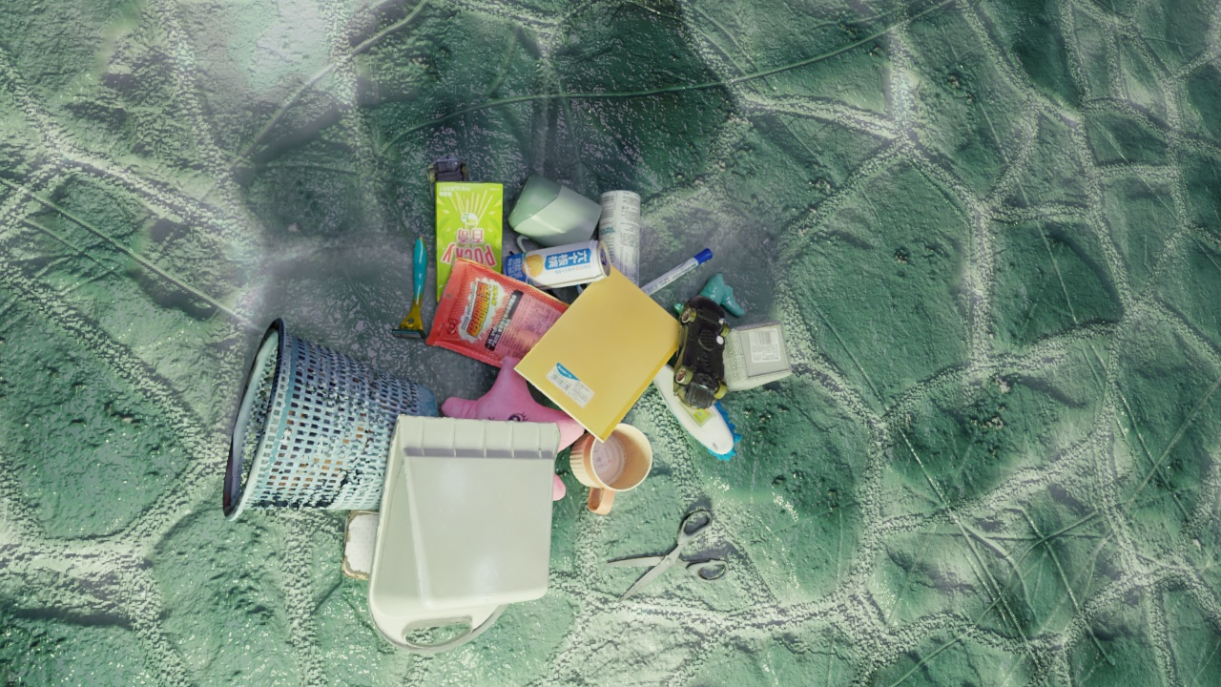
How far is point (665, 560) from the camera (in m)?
1.189
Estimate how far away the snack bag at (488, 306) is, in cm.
114.2
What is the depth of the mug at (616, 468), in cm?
113.6
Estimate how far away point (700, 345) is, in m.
1.123
